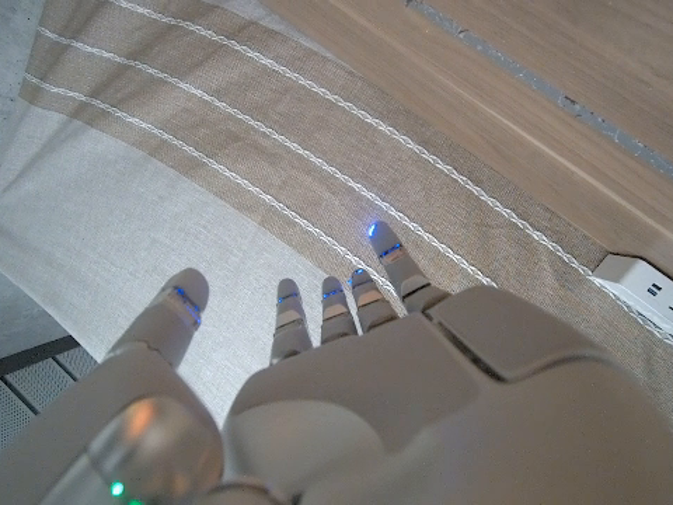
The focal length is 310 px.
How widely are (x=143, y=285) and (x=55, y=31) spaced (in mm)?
595

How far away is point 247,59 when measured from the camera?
616mm

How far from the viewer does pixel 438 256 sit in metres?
0.56

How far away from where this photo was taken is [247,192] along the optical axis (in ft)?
2.05

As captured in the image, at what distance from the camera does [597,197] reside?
39.9cm

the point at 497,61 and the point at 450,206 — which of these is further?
the point at 450,206

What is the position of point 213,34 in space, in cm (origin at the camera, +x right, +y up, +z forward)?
(-24.6, 40.0, 62.6)

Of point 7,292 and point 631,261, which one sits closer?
point 631,261

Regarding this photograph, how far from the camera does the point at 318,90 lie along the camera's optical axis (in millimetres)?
591

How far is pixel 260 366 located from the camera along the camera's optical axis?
62.9cm

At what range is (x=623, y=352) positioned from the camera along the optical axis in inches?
20.65

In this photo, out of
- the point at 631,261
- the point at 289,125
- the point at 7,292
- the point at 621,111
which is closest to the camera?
the point at 621,111

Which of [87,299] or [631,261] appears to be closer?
[631,261]

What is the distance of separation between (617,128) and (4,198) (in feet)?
3.97

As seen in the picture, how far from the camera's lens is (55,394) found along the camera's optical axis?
1215 mm

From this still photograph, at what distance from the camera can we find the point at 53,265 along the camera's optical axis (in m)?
0.74

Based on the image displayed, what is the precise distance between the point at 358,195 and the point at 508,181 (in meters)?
0.25

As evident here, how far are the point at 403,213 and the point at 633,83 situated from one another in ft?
1.14

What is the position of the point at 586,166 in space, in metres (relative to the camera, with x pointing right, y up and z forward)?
(0.275, 0.087, 0.358)

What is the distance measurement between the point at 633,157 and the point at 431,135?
30.0 cm

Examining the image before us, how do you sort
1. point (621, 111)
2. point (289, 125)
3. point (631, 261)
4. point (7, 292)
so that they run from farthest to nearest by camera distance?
point (7, 292) → point (289, 125) → point (631, 261) → point (621, 111)

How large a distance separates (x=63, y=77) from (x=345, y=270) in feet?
2.54

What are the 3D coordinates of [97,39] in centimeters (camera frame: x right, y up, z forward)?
(-53.8, 43.8, 69.4)
